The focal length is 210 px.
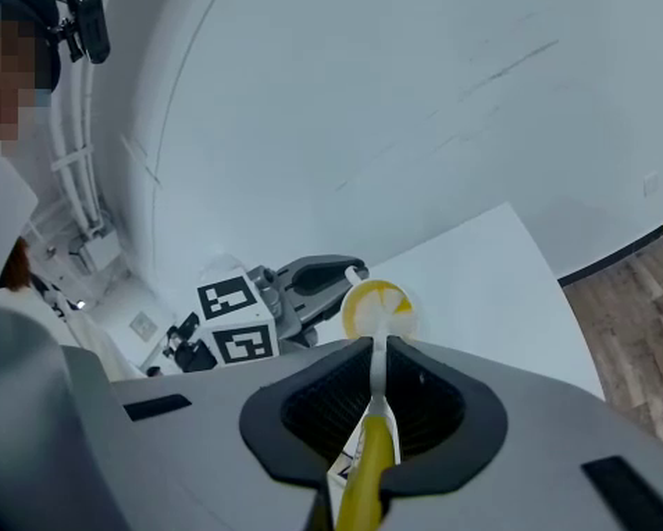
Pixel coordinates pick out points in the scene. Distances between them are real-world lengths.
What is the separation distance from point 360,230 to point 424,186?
1.191ft

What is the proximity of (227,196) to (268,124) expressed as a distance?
55.7 cm

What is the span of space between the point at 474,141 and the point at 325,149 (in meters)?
0.564

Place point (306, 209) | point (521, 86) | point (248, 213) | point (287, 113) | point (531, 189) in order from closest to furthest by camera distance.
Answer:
point (521, 86)
point (531, 189)
point (287, 113)
point (306, 209)
point (248, 213)

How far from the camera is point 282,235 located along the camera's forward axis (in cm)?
121.1

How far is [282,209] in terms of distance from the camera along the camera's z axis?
3.533 feet

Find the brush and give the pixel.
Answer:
[362,488]

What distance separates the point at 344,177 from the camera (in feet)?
2.698

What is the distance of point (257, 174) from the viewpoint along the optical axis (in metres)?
0.988

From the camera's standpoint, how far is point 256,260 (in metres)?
1.500

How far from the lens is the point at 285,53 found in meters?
0.562

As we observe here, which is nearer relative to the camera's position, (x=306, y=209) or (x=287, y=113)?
(x=287, y=113)

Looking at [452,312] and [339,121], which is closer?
[452,312]

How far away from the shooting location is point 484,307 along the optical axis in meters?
0.338

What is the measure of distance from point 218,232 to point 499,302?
163.6cm

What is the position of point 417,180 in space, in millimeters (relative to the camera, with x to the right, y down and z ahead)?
(319, -323, 706)

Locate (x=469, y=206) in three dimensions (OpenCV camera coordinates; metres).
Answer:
(0.532, -0.225, 0.685)

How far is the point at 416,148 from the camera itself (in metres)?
0.630
